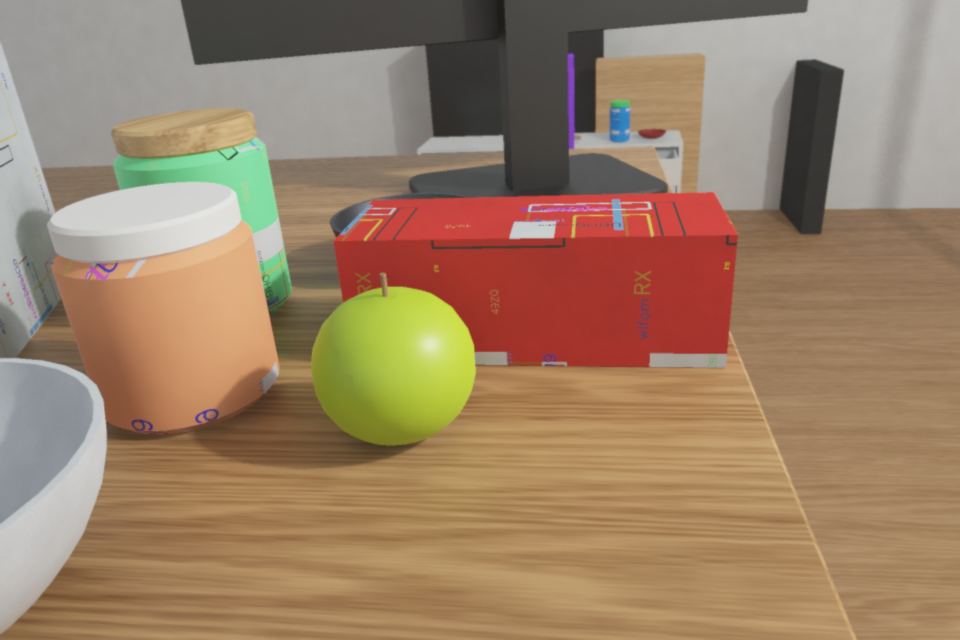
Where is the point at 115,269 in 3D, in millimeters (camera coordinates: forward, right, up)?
(306, -154, 21)

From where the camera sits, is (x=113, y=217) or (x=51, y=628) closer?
(x=51, y=628)

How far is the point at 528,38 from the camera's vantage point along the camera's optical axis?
61.3 centimetres

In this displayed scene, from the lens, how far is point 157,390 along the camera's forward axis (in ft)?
1.07

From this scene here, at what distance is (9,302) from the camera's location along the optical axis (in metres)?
0.43

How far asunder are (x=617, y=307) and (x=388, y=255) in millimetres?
118

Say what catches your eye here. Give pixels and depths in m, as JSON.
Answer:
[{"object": "monitor", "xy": [521, 63], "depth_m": 0.620}]

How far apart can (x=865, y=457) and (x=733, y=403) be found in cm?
137.6

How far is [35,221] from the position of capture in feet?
1.61

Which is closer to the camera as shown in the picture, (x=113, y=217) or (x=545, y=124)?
(x=113, y=217)

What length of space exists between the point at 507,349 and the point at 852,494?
1.29 metres

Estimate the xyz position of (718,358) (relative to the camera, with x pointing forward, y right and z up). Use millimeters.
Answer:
(364, 120, -19)

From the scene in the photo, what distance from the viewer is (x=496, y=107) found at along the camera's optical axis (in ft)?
9.06

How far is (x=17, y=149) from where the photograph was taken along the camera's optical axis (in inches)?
18.86

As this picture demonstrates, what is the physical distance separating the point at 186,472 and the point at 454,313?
0.14 metres

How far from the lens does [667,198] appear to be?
1.294 ft

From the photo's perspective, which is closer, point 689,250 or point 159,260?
point 159,260

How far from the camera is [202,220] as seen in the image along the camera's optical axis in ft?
1.04
